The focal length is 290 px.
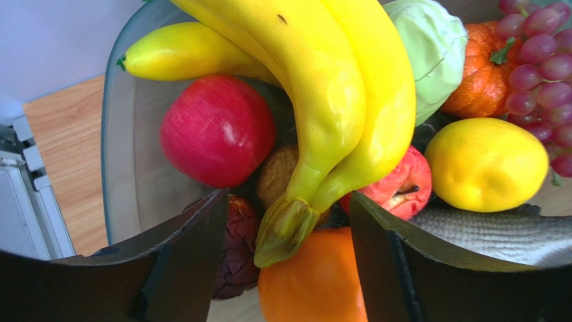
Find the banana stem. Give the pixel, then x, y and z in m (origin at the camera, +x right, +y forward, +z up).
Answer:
[285,228], at (-0.002, 0.154, -0.034)

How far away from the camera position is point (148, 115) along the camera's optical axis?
246 millimetres

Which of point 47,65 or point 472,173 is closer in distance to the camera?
point 472,173

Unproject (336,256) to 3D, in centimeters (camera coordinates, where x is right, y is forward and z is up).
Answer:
(2.6, 16.1, -5.1)

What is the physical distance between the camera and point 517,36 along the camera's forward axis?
0.211 m

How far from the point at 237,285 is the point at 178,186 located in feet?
0.336

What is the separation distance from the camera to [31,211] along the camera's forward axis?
0.245m

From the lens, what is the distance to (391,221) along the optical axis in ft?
0.349

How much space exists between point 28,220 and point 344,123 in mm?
276

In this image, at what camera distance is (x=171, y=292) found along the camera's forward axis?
0.264 ft

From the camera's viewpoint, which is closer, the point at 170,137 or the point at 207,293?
the point at 207,293

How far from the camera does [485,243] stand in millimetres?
210

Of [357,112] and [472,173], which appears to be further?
[472,173]

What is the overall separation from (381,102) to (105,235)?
0.236m

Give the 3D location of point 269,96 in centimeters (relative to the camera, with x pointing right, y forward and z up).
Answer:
(-1.8, 25.4, 5.9)

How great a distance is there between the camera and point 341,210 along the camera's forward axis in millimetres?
212

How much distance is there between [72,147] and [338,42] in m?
0.239

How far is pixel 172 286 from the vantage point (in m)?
0.081
